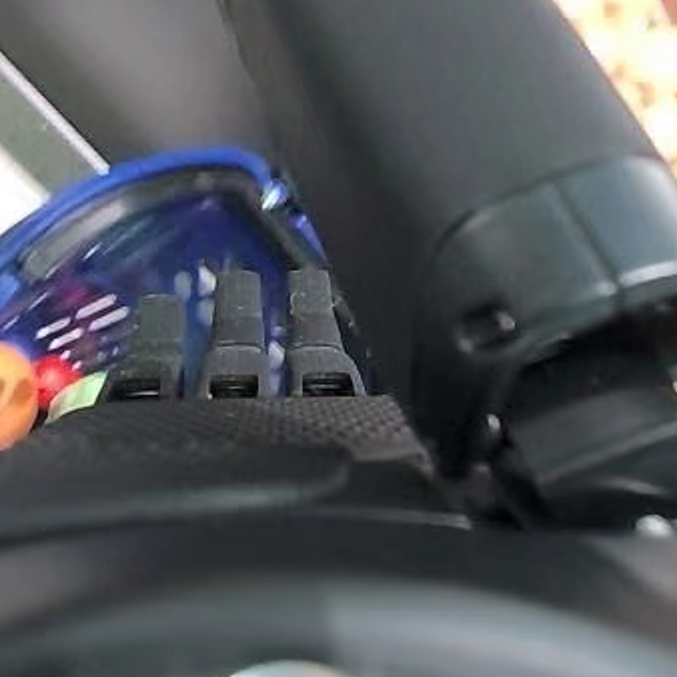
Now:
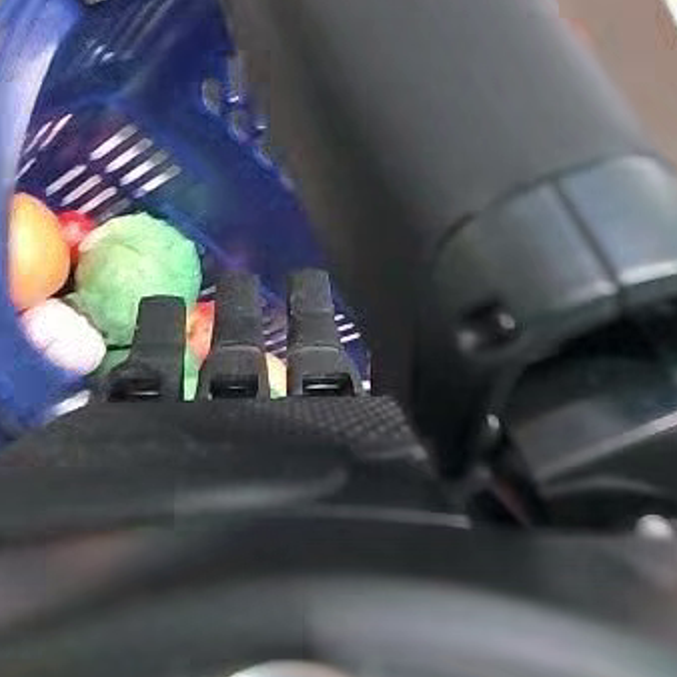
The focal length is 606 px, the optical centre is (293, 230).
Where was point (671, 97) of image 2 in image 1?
hidden
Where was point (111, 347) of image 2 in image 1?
hidden
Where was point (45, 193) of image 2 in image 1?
[34, 339]
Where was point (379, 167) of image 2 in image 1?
on the gripper
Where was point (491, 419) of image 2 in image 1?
on the gripper
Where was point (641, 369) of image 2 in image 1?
on the gripper
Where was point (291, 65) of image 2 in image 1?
on the gripper
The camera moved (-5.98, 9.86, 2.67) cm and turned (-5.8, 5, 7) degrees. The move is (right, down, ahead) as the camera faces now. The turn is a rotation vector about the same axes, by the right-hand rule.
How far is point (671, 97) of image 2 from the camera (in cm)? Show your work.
In image 1: hidden, so can't triangulate
Estimated depth ≈ 39.5 cm
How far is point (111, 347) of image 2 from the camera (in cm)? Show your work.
In image 1: hidden, so can't triangulate
Estimated depth ≈ 43.5 cm
